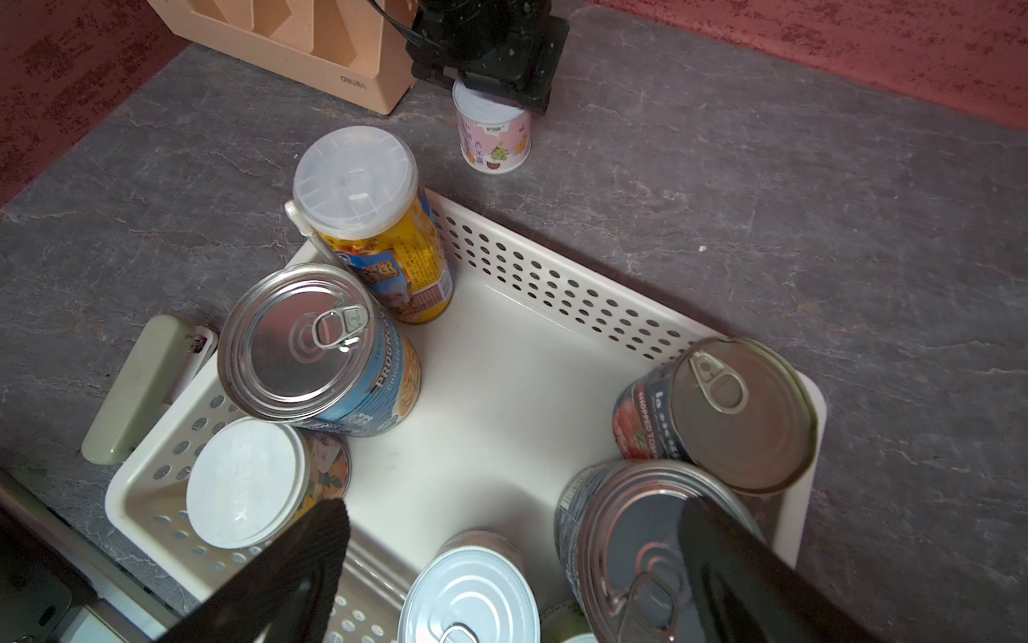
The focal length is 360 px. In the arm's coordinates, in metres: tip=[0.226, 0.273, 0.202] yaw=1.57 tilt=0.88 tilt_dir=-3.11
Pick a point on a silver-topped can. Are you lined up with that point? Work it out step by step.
Silver-topped can: pixel (319, 365)
Spot straight below the gripper: (519, 497)
Gap right in the picture ≈ -0.107 m
Gap up in the picture ≈ 0.064 m
Picture right, in the arm's axes = (cos(yaw), sin(yaw)) = (cos(1.57), sin(1.57)) = (0.001, 1.000)
Picture up, in the arm's axes = (-sin(yaw), cos(yaw)) = (-1.000, 0.001)
Move = gap right × picture right + gap up × picture up = -0.107 × (0.001, 1.000) + 0.064 × (-1.000, 0.001) = (-0.064, -0.107) m
Target = tip + move = (0.226, 0.273) + (-0.064, -0.107) = (0.162, 0.166) m
Length of the move = √((-0.064)² + (-0.107)²) = 0.125 m
Lined up (within 0.02 m)? 0.125 ≥ 0.02, so no
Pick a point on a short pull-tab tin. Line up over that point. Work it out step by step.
Short pull-tab tin: pixel (730, 400)
Spot straight below the gripper: (519, 497)
Gap right in the picture ≈ 0.111 m
Gap up in the picture ≈ 0.046 m
Picture right, in the arm's axes = (cos(yaw), sin(yaw)) = (cos(1.57), sin(1.57)) = (0.001, 1.000)
Picture up, in the arm's axes = (-sin(yaw), cos(yaw)) = (-1.000, 0.001)
Move = gap right × picture right + gap up × picture up = 0.111 × (0.001, 1.000) + 0.046 × (-1.000, 0.001) = (-0.046, 0.111) m
Target = tip + move = (0.226, 0.273) + (-0.046, 0.111) = (0.180, 0.384) m
Length of the move = √((-0.046)² + 0.111²) = 0.120 m
Lined up already (within 0.02 m)? 0.120 ≥ 0.02, so no
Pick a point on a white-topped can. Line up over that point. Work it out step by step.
White-topped can: pixel (469, 597)
Spot straight below the gripper: (519, 497)
Gap right in the picture ≈ -0.026 m
Gap up in the picture ≈ -0.044 m
Picture right, in the arm's axes = (cos(yaw), sin(yaw)) = (cos(1.57), sin(1.57)) = (0.001, 1.000)
Picture up, in the arm's axes = (-sin(yaw), cos(yaw)) = (-1.000, 0.001)
Move = gap right × picture right + gap up × picture up = -0.026 × (0.001, 1.000) + (-0.044) × (-1.000, 0.001) = (0.044, -0.026) m
Target = tip + move = (0.226, 0.273) + (0.044, -0.026) = (0.270, 0.247) m
Length of the move = √(0.044² + (-0.026)²) = 0.051 m
Lined up already (within 0.02 m)? 0.051 ≥ 0.02, so no
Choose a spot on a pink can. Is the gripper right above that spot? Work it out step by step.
Pink can: pixel (494, 124)
Spot straight below the gripper: (519, 497)
Gap right in the picture ≈ -0.019 m
Gap up in the picture ≈ 0.288 m
Picture right, in the arm's axes = (cos(yaw), sin(yaw)) = (cos(1.57), sin(1.57)) = (0.001, 1.000)
Picture up, in the arm's axes = (-sin(yaw), cos(yaw)) = (-1.000, 0.001)
Move = gap right × picture right + gap up × picture up = -0.019 × (0.001, 1.000) + 0.288 × (-1.000, 0.001) = (-0.288, -0.019) m
Target = tip + move = (0.226, 0.273) + (-0.288, -0.019) = (-0.062, 0.254) m
Length of the move = √((-0.288)² + (-0.019)²) = 0.289 m
Lined up (within 0.02 m)? 0.289 ≥ 0.02, so no
